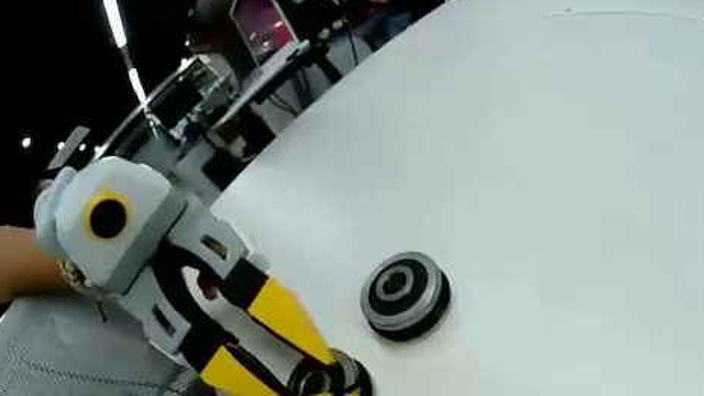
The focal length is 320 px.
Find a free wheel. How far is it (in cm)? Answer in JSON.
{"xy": [407, 292], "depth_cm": 14.2}
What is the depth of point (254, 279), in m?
0.156
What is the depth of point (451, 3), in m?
0.705
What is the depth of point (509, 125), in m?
0.205
